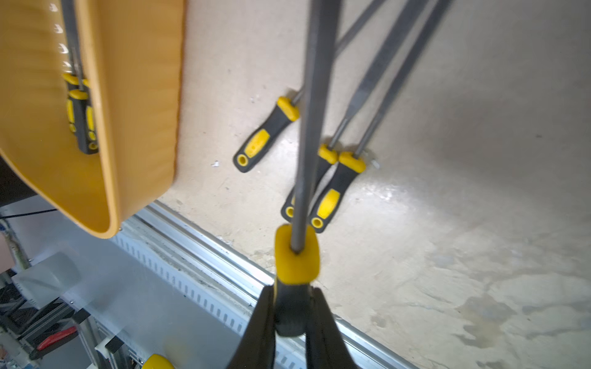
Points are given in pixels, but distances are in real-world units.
From the spot at (322, 172) to the spot at (170, 353) it is 507 mm.
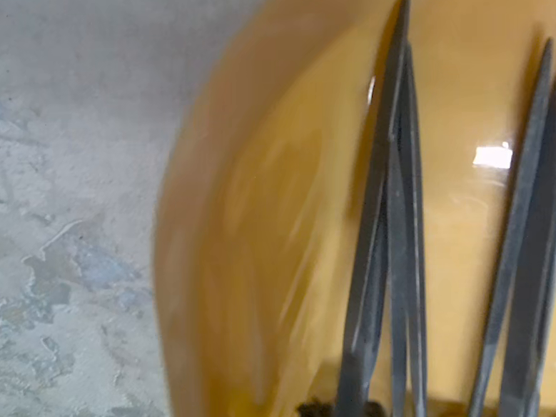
From the spot at (138, 180) to the file seen at (379, 198) it is 68 mm.
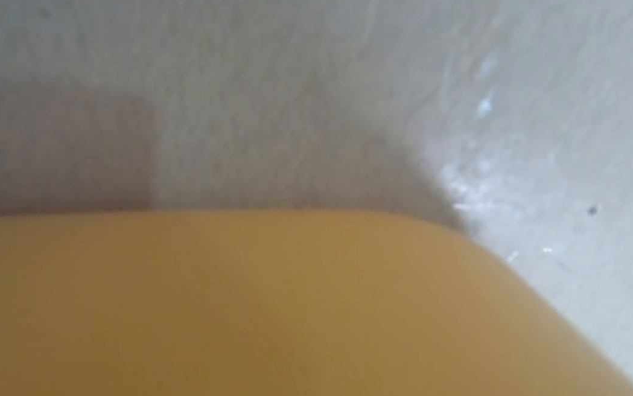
From the spot at (50, 44) to the spot at (228, 182) it is 27 mm.
